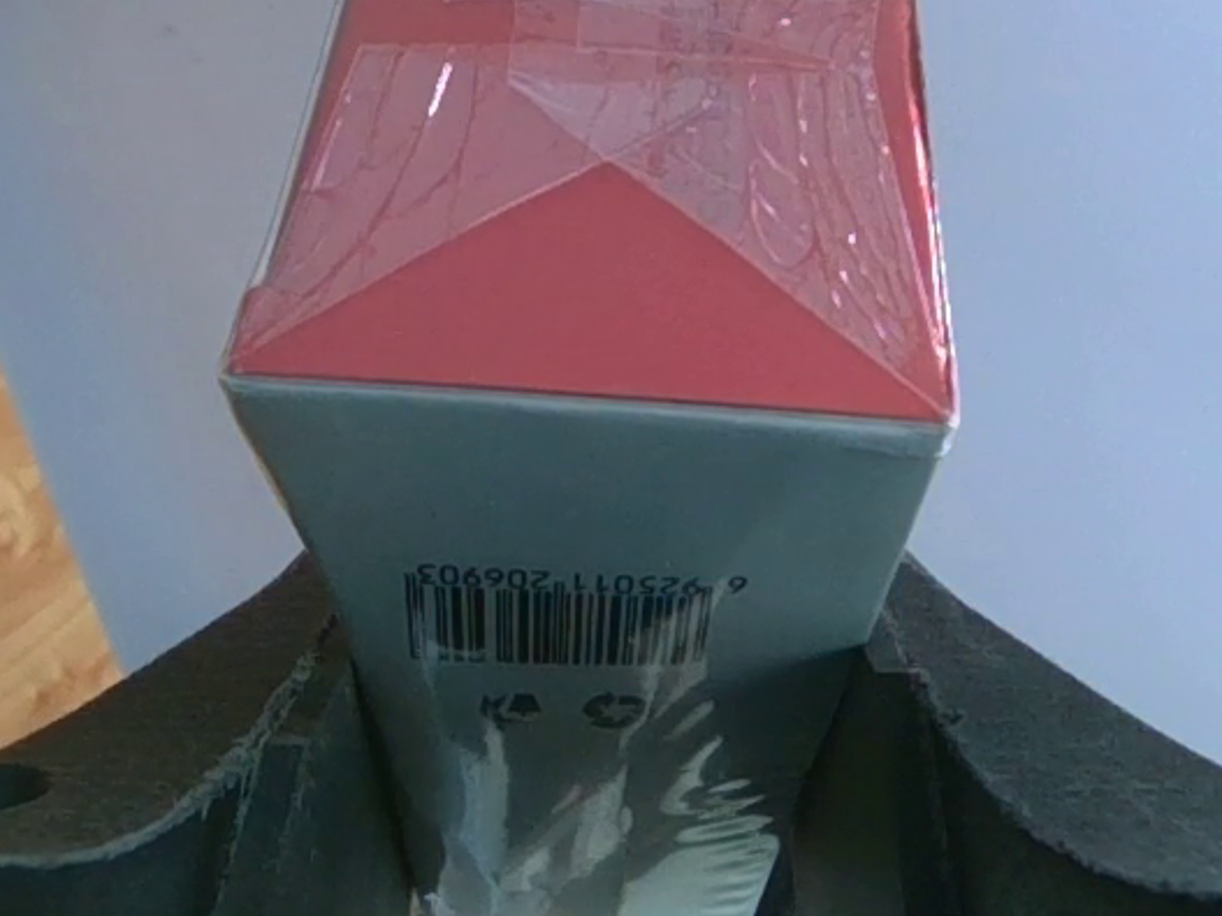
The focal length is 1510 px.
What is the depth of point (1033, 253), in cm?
79.0
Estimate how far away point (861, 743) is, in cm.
9.6
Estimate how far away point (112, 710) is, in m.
0.085
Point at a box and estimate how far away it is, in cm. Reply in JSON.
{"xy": [592, 393], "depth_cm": 7.6}
